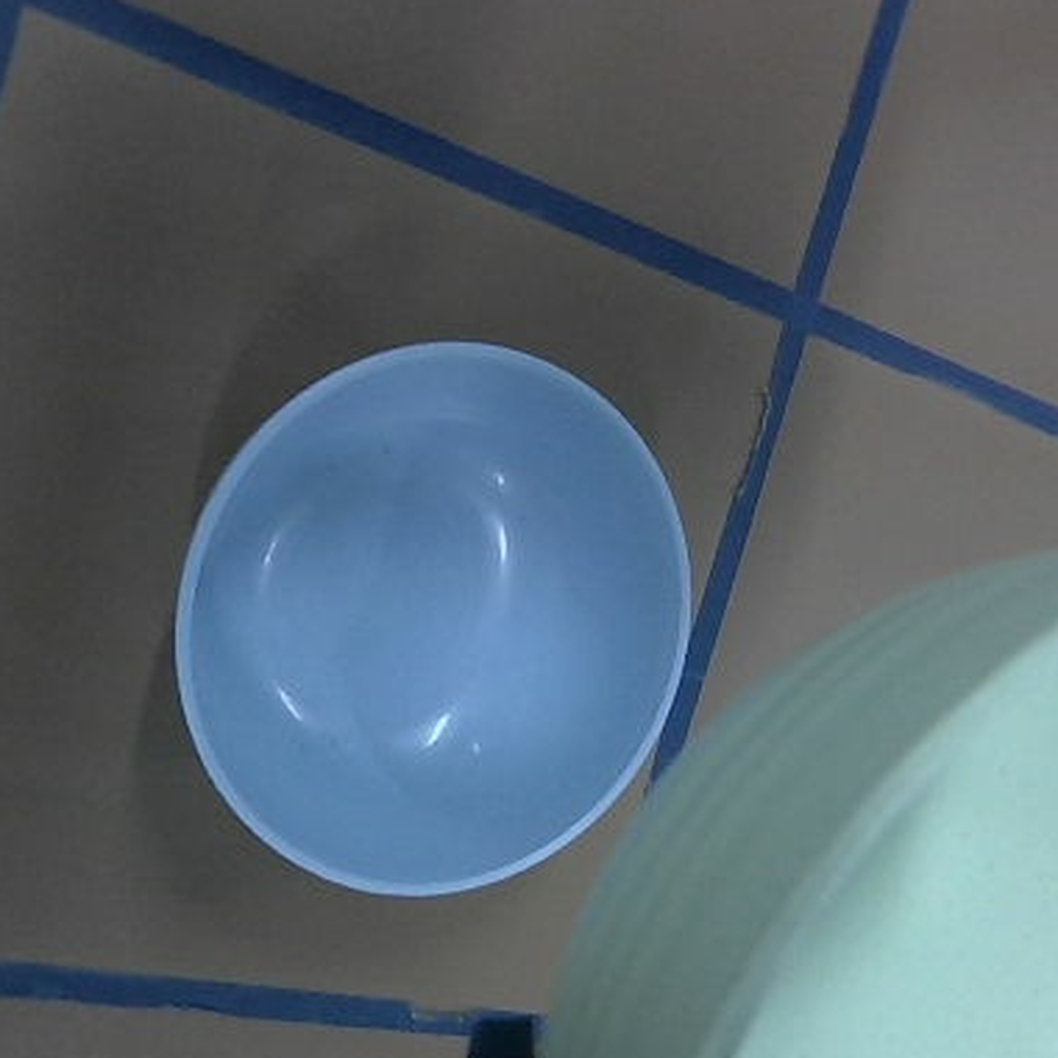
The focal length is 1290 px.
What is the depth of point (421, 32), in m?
0.34
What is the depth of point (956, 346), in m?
0.43
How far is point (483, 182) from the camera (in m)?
0.35
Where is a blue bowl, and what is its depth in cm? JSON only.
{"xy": [432, 597], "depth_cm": 36.1}
